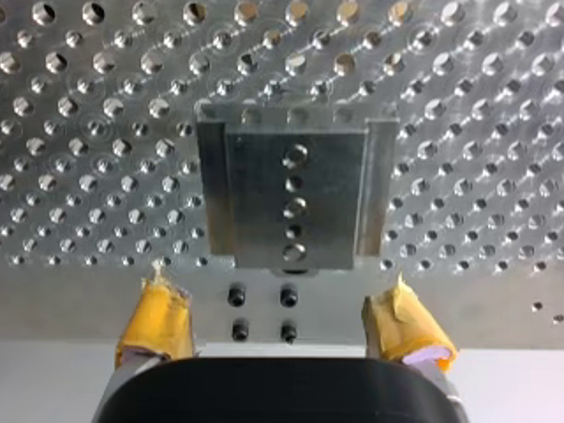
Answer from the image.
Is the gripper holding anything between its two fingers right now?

No, nothing.

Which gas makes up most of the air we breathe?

Nitrogen.

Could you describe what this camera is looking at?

The camera looks over a gripper at a shiny metal surface covered in rows of holes, with a flat metal fixture mounted near the middle. Two fingers with worn yellow coverings reach in from the bottom on either side of a black part. A plain pale area lies beyond the edge of the metal.

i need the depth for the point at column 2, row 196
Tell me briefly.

Depth: 267 millimetres.

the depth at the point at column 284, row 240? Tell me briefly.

The depth is 137 millimetres.

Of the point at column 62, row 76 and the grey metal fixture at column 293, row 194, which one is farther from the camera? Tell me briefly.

I think the point at column 62, row 76.

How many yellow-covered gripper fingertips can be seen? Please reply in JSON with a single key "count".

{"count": 2}

